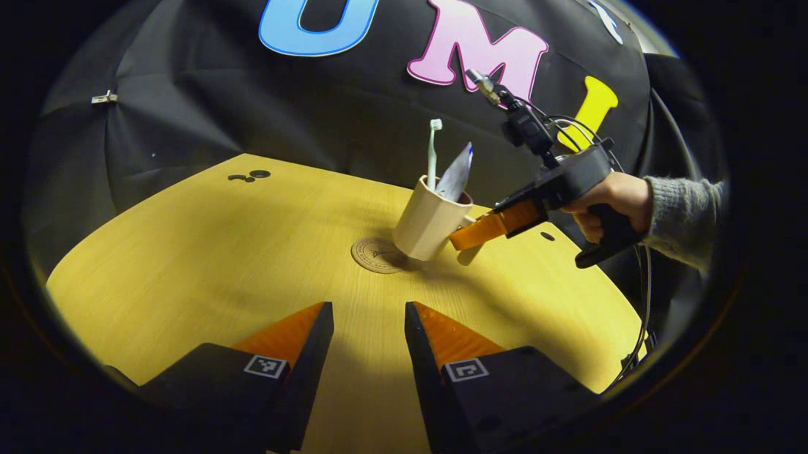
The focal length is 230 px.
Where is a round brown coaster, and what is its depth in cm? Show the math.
Pixel: (379, 257)
Edges: (351, 248), (405, 262)
Apparent size = √((405 − 351)² + (262 − 248)²) = 56 px
True size ≈ 9.1 cm
Depth = focal length × true size / apparent size = 230 × 9.1 / 56 = 37.4 cm
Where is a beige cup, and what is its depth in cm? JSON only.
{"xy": [435, 215], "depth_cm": 29.1}
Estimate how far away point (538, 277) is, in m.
0.38
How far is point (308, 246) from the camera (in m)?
0.35
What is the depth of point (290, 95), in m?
0.53
